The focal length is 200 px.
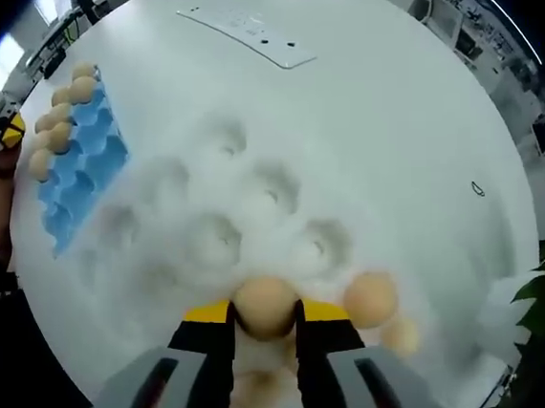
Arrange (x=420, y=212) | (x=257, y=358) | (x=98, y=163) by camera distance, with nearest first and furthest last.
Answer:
(x=257, y=358) → (x=98, y=163) → (x=420, y=212)

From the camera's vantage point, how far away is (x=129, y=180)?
133 mm

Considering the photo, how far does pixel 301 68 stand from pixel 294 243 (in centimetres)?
19.0

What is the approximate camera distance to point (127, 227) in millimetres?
127

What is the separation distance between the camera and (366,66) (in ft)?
0.659

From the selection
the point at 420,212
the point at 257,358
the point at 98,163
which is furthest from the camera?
the point at 420,212

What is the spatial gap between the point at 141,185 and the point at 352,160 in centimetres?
18.0

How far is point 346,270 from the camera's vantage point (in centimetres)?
12.9

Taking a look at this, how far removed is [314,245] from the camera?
0.133 metres

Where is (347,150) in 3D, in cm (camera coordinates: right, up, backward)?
(6.8, 4.9, -17.0)

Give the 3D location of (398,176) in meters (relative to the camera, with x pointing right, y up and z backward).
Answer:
(0.125, 0.028, -0.171)

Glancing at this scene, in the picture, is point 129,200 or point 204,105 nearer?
point 129,200

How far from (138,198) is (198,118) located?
8.1 cm

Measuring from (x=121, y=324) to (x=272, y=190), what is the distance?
0.194 m

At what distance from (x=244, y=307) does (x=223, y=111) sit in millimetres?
164

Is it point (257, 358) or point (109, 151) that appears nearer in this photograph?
point (257, 358)

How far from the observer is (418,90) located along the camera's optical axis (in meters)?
0.203

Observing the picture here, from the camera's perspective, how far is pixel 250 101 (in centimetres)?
17.5

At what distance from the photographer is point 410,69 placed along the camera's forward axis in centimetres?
21.3

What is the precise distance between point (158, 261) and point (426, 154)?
0.288 m

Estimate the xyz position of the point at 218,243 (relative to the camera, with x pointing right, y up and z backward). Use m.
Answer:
(-0.036, -0.026, -0.130)

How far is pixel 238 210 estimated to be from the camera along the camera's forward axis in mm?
136

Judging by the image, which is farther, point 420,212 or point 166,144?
point 420,212
